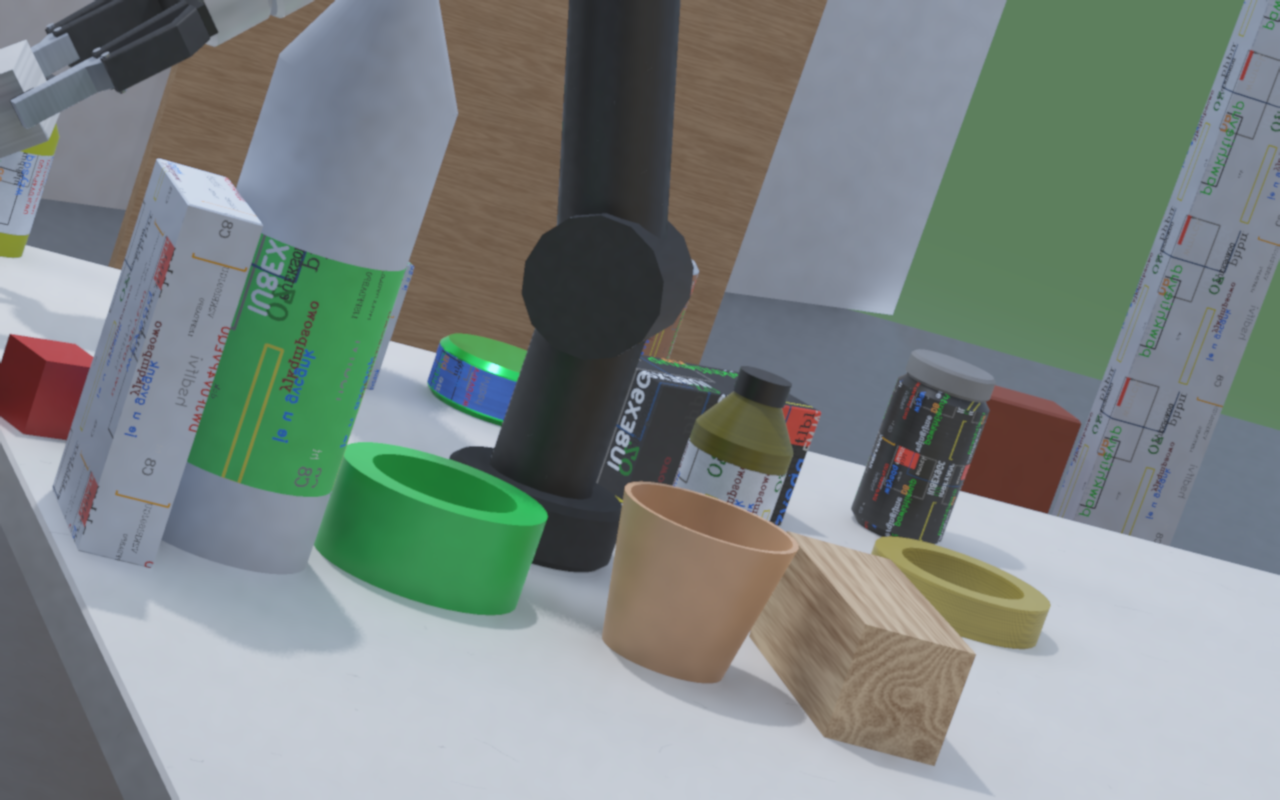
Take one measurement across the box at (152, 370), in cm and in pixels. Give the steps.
Actual size ≈ 18.5 cm
Edge pixels: (94, 554), (215, 175)
Apparent size = √((215 − 94)² + (554 − 175)²) = 398 px
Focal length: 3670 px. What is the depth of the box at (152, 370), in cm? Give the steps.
Distance from the camera = focal length × actual size ÷ apparent size = 3670 × 18.5 ÷ 398 = 170.6 cm
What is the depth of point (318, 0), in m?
4.783
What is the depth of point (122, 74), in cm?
196.5
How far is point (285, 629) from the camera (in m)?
1.663
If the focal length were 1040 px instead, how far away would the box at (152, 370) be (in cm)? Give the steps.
Distance from the camera = focal length × actual size ÷ apparent size = 1040 × 18.5 ÷ 398 = 48.3 cm
